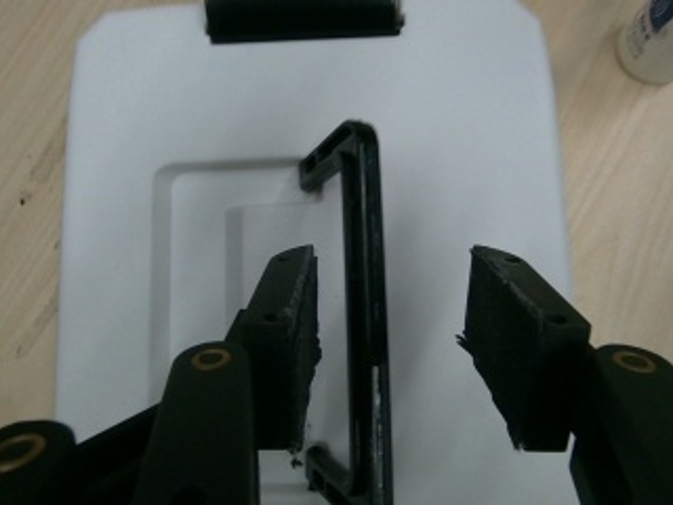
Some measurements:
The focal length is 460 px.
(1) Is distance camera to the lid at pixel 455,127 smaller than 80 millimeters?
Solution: No.
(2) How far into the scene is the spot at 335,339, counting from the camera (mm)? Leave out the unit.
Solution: 153
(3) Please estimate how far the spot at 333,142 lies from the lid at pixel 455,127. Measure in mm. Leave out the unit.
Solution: 51
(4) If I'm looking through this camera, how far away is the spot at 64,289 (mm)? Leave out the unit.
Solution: 159
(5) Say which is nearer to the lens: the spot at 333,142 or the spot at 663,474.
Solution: spot at 663,474
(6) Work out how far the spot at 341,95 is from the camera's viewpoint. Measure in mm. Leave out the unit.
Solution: 160
